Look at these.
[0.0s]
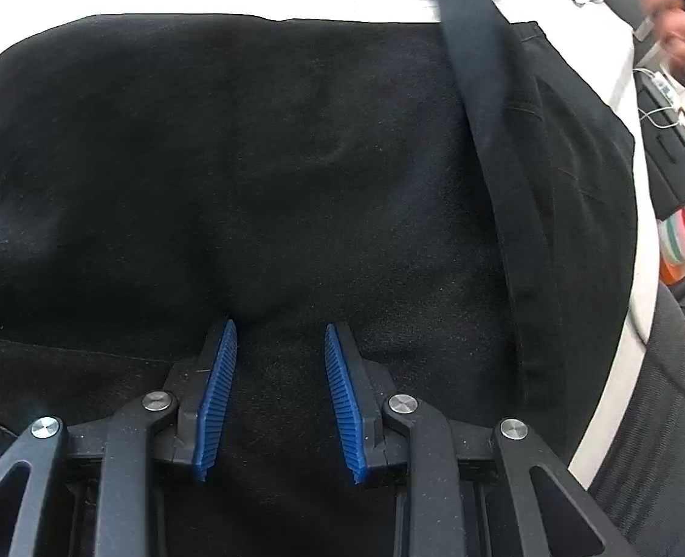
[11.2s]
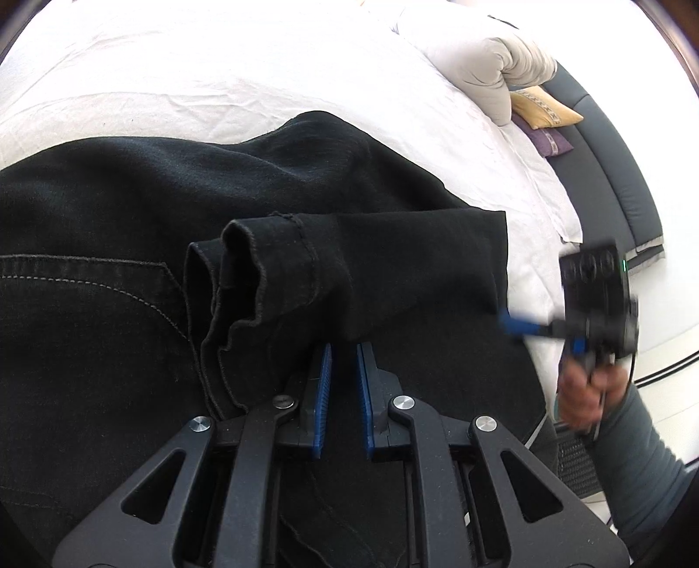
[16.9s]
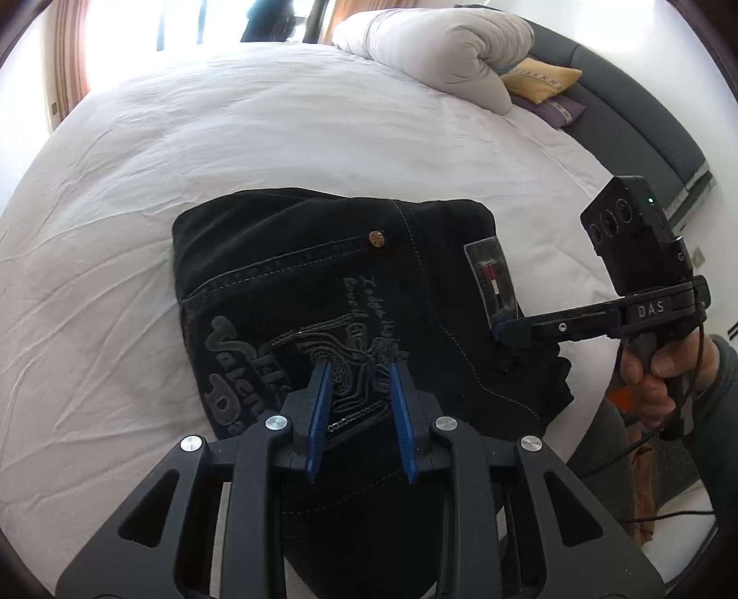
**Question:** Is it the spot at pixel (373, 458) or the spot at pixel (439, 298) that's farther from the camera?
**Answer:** Of the spot at pixel (373, 458) and the spot at pixel (439, 298), the one sitting further away is the spot at pixel (439, 298).

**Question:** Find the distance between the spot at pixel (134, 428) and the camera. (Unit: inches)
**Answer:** The estimated depth of the spot at pixel (134, 428) from the camera is 4.7 in.

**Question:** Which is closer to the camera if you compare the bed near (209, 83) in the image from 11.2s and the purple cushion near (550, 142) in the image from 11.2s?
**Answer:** Of the bed near (209, 83) in the image from 11.2s and the purple cushion near (550, 142) in the image from 11.2s, the lower depth value goes to the bed.

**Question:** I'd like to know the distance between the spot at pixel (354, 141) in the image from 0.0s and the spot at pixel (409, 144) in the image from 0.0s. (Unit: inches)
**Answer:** Between the spot at pixel (354, 141) in the image from 0.0s and the spot at pixel (409, 144) in the image from 0.0s, the distance is 1.0 in.

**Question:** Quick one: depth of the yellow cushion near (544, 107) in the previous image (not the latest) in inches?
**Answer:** The range from the camera to the yellow cushion near (544, 107) in the previous image (not the latest) is 39.3 in.

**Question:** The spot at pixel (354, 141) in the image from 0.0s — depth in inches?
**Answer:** Relative to the camera, the spot at pixel (354, 141) in the image from 0.0s sits at a depth of 5.8 in.

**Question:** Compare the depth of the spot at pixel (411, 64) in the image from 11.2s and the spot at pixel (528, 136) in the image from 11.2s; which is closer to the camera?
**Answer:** Comparing how far the spot at pixel (411, 64) in the image from 11.2s and the spot at pixel (528, 136) in the image from 11.2s are from the camera, the nearer is the spot at pixel (411, 64) in the image from 11.2s.

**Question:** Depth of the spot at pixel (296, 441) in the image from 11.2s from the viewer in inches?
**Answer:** The camera sees the spot at pixel (296, 441) in the image from 11.2s at a depth of 2.7 in.

